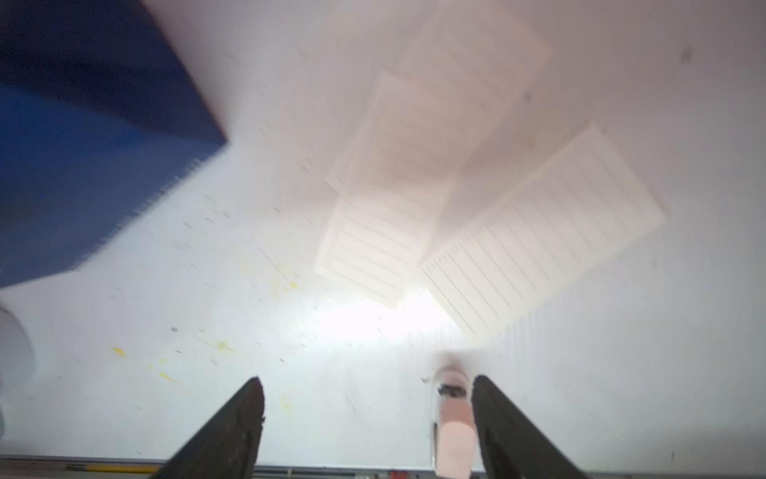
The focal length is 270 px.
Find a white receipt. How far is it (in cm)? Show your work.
Location: (581, 208)
Opposite edges: (505, 196), (570, 281)
Span in pixels = √((570 − 505)² + (281 − 196)²) = 107 px
True span ≈ 7.0 cm
Distance = focal length × true span ÷ span in pixels = 270 × 7.0 ÷ 107 = 17.7 cm
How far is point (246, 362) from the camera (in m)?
0.243
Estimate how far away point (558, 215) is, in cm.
17.5
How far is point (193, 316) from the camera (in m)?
0.245
